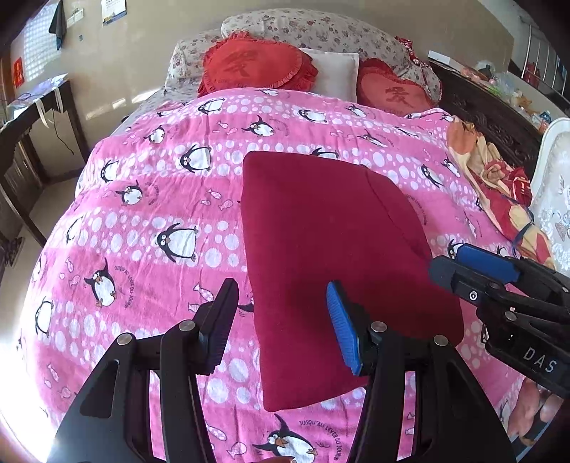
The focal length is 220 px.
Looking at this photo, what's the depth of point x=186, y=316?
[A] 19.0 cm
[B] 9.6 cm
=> A
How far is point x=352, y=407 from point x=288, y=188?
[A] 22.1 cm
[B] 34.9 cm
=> A
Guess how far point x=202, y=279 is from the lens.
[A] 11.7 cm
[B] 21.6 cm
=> B
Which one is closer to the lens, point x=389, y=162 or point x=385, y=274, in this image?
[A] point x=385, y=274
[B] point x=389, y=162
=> A
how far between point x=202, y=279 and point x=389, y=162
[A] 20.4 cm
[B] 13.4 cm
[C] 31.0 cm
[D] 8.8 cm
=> C
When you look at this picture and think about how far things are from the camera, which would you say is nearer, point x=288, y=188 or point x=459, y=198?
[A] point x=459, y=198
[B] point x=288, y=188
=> B
